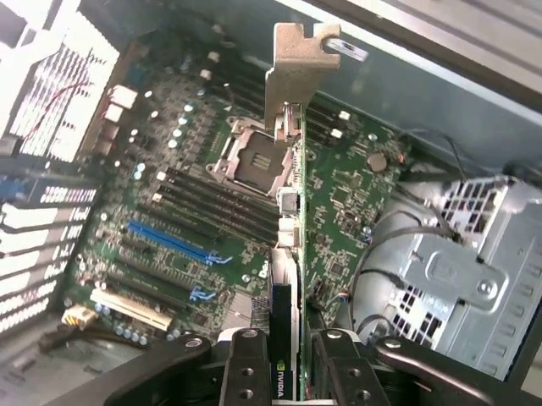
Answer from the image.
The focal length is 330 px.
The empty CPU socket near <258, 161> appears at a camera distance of 35 cm.
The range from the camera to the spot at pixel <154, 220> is 35 cm.
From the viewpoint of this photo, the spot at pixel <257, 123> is 35 cm away.
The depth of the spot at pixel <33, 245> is 28 cm.
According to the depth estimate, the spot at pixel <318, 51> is 12 cm from the camera.
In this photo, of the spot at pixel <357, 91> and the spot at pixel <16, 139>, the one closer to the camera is the spot at pixel <16, 139>.
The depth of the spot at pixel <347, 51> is 25 cm.
